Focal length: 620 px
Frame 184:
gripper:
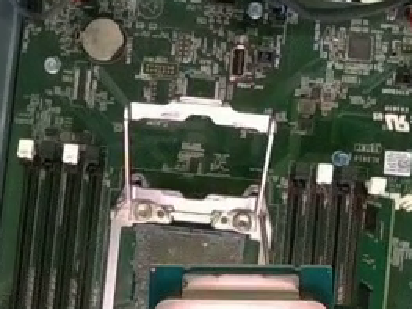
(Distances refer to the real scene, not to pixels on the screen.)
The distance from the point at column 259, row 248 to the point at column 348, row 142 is 7 cm.
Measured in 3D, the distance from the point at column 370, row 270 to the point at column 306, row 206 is 4 cm.
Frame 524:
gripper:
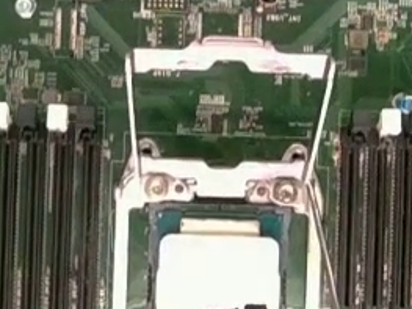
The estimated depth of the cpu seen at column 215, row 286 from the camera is 23 cm.
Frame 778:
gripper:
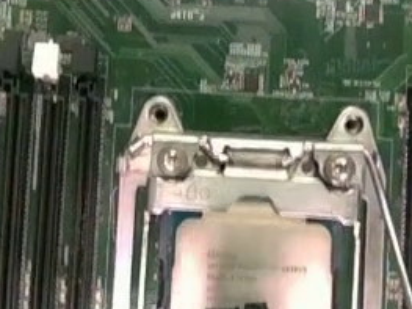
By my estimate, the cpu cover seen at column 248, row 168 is 17 cm from the camera.
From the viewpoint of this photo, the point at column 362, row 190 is 18 cm away.
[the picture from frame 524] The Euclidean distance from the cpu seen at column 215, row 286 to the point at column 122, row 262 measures 3 cm.
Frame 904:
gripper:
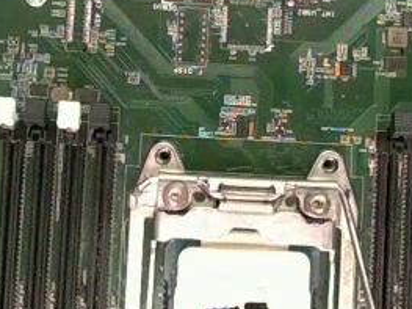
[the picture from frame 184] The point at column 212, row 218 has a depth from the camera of 29 cm.
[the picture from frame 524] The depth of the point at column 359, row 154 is 23 cm.
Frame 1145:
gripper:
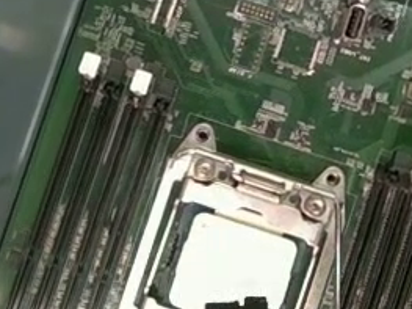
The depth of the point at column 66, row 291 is 25 cm.
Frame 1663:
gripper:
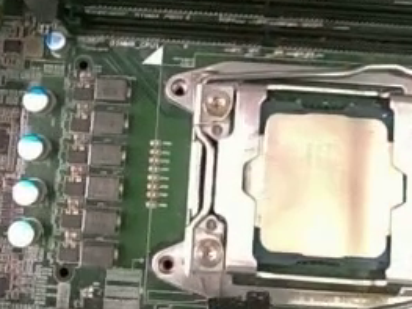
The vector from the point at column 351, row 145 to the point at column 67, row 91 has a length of 9 cm.
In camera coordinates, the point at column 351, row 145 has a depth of 19 cm.
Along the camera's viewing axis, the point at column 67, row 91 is 20 cm out.
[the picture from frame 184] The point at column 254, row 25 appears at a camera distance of 29 cm.
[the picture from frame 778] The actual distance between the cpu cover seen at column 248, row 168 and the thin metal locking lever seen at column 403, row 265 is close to 5 cm.
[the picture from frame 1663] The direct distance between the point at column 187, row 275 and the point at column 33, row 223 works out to 5 cm.
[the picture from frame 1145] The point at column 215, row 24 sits 25 cm from the camera.
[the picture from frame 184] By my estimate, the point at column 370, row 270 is 28 cm from the camera.
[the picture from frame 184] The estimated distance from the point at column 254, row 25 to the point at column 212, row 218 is 9 cm.
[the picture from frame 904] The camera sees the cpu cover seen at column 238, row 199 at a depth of 20 cm.
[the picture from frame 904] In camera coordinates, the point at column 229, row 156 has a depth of 21 cm.
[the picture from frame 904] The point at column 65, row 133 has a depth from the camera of 20 cm.
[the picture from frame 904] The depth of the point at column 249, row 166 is 21 cm.
